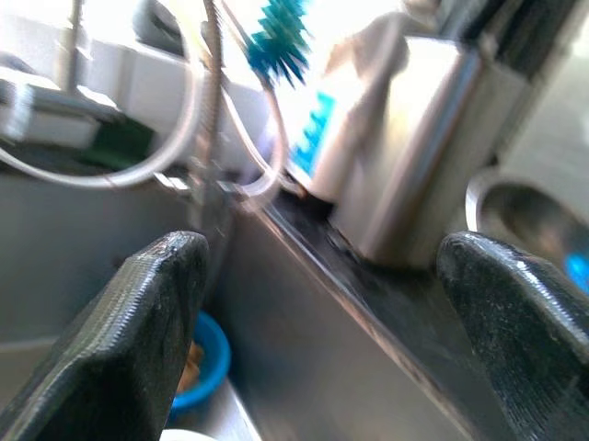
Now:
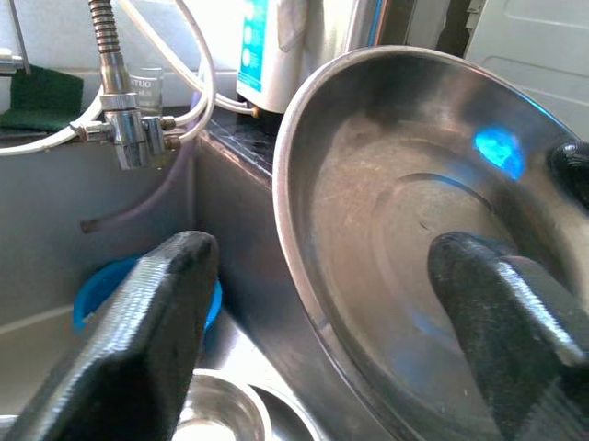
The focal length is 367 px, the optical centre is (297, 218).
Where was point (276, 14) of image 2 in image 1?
[343, 117]
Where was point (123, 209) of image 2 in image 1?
hidden
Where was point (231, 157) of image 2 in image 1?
[274, 230]
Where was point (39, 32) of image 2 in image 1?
[137, 89]
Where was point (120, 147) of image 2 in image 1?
[194, 207]
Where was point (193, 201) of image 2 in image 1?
[221, 260]
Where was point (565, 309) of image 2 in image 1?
on the gripper
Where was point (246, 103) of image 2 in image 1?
[294, 184]
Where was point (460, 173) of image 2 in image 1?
hidden
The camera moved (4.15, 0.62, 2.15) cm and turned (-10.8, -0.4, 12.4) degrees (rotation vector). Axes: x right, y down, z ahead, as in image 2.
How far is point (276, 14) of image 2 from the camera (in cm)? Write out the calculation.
In image 1: (343, 117)
Lens distortion: small
With the camera's turn undone = (343, 117) rotated by (10.8, 0.4, -12.4) degrees = (317, 29)
Disparity in x = 317 - 276 = 41 px
Pixels from centre = 317 - 297 = 20 px
Depth = (focal length · move right - pixels from centre · move ahead) / disparity = (367 · 4.15 - 20 · 2.15) / 41 = (1523.05 - 43) / 41 = 1480.05 / 41 = 36.1 cm
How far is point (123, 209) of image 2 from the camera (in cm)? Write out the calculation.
In image 1: hidden, so can't triangulate
Estimated depth ≈ 44.5 cm
